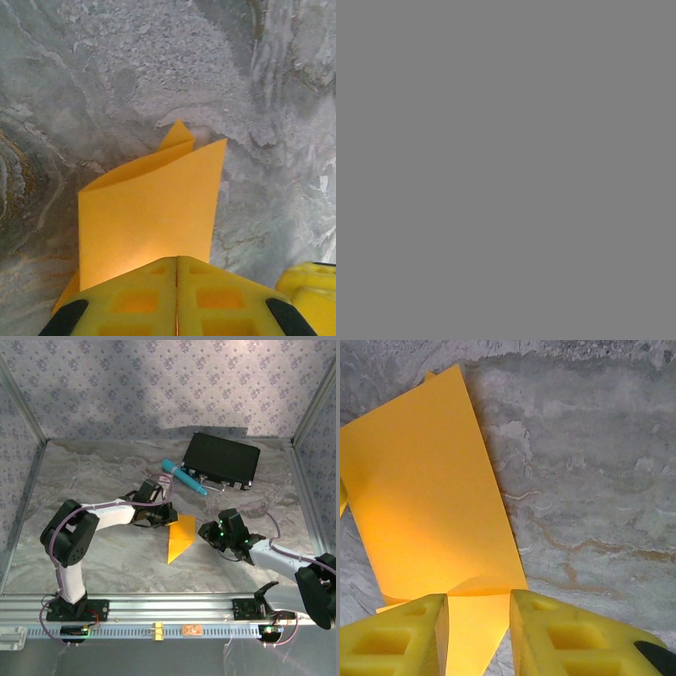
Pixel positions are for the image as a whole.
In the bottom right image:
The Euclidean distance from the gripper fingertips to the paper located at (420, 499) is 82mm.
